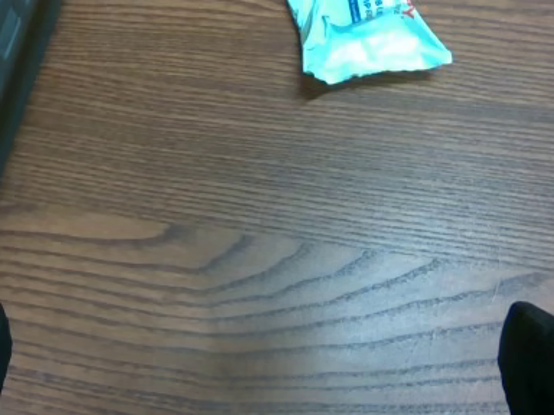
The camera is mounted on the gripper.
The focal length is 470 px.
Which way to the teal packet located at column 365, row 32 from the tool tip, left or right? Right
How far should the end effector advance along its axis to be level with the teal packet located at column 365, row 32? Roughly 7.3 in
